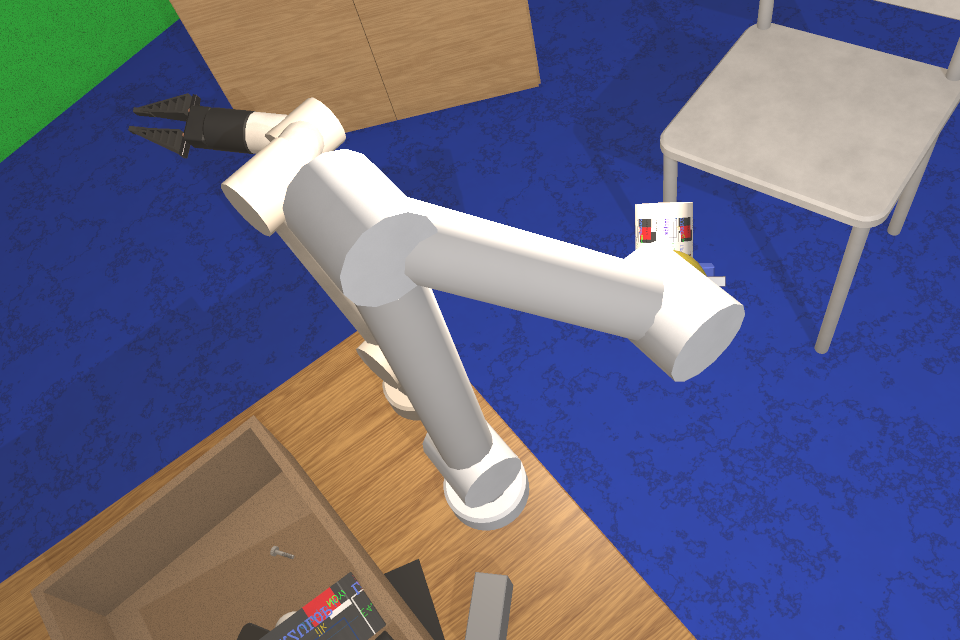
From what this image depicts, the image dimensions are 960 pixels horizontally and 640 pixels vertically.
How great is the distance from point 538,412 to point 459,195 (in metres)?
0.723

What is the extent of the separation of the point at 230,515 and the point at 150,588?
124 millimetres

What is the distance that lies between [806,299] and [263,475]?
52.21 inches

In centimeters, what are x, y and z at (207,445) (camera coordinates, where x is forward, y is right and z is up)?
(105.3, -37.1, -17.1)

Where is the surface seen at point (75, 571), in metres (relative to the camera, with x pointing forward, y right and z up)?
(0.862, -0.451, -0.280)

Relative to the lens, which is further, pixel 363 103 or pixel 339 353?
pixel 363 103

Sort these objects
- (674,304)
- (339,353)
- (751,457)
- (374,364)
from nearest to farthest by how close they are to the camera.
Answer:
(674,304)
(374,364)
(339,353)
(751,457)

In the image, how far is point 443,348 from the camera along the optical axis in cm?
63.9

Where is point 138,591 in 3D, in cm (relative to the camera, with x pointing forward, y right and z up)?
(95.3, -42.0, -33.4)

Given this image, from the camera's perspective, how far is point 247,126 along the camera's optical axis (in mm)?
983

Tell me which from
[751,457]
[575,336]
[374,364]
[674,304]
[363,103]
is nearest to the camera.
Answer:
[674,304]

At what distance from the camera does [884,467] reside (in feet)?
5.071

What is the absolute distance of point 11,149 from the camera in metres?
2.687

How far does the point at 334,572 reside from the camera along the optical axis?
3.012 feet

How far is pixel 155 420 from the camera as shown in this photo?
1952 mm

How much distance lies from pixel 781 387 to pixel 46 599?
141.2 cm

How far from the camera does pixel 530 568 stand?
87.9 centimetres

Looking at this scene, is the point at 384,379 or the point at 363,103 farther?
the point at 363,103

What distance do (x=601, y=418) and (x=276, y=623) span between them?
3.200ft

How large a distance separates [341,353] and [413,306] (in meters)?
0.542

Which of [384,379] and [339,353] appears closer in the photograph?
[384,379]

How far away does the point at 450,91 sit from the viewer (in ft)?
7.647

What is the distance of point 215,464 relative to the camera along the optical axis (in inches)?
35.86
